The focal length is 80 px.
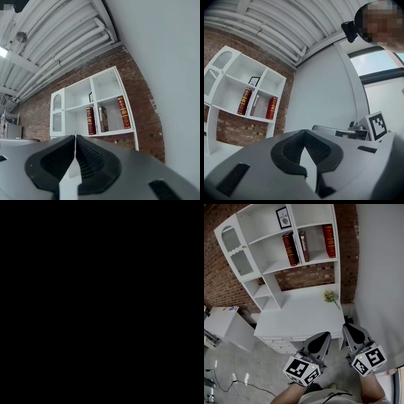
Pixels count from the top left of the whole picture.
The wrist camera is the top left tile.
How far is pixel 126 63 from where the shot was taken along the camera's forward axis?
111.9 centimetres

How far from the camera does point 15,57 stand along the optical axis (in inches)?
35.53

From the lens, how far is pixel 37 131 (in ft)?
4.673

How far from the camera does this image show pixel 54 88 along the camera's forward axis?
1.565m

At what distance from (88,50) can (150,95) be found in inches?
45.41

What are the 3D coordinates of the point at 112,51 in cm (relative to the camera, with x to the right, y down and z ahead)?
(24.7, -84.2, 126.7)

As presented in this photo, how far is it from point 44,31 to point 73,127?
5.481 feet

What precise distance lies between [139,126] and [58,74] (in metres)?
1.775

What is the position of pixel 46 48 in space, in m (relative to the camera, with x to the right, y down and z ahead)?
(-1.046, -1.086, 1.162)

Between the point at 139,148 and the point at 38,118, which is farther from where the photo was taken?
the point at 38,118

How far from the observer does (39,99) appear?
1722 millimetres

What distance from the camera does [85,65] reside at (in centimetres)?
140.0

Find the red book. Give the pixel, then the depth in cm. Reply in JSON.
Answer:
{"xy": [90, 120], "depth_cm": 74.5}

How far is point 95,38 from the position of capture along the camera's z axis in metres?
1.107

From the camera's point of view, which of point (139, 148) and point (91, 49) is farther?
point (91, 49)

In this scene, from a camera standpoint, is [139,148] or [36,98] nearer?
[139,148]

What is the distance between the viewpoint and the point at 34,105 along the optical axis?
1.759m

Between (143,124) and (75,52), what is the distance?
4.620 ft
